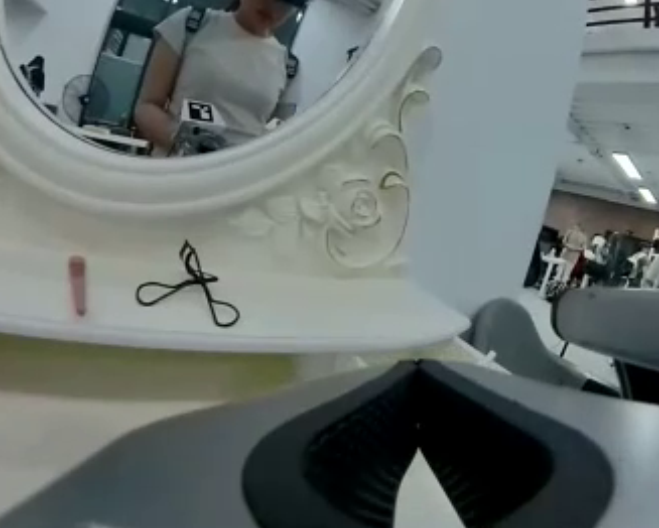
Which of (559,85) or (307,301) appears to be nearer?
(307,301)

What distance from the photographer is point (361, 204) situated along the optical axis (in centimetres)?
34.5

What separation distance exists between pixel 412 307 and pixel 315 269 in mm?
124

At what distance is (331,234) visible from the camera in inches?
14.17

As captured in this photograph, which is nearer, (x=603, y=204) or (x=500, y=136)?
(x=500, y=136)

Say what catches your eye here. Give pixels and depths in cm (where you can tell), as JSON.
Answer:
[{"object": "stick", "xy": [77, 285]}, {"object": "curler", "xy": [198, 283], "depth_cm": 27.4}]

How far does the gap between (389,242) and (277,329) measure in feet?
0.679

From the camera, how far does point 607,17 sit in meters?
1.471

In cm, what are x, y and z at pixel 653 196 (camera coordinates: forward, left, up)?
(242.1, -413.2, 73.5)

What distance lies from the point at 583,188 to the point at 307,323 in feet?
14.713

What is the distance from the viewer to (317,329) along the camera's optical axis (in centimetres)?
26.8

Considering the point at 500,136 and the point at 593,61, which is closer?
the point at 500,136

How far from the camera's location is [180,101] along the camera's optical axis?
0.279m

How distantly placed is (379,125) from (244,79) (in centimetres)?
15.7

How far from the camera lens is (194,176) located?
0.273m

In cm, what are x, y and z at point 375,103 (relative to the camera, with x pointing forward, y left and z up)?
(31.0, -4.5, 18.0)

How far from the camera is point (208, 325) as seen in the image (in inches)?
9.30

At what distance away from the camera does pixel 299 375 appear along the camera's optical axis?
327mm
